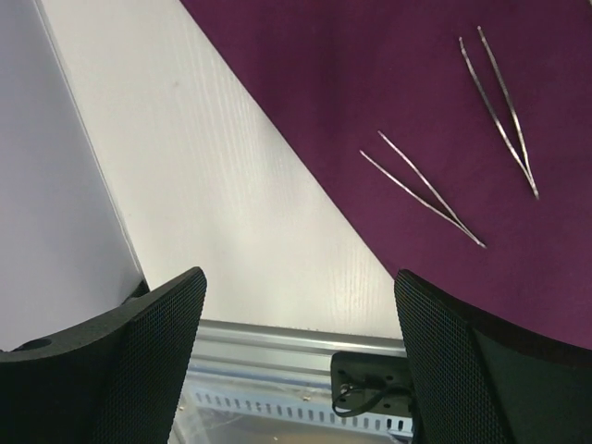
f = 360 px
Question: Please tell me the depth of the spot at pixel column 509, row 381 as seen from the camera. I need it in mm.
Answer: 67

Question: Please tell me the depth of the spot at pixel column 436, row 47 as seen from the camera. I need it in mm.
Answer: 175

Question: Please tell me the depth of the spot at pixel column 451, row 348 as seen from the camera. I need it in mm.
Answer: 92

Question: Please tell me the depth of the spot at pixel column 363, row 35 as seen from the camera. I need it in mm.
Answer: 178

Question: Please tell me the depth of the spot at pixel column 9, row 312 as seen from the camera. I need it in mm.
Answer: 246

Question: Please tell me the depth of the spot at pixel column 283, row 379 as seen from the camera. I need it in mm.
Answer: 341

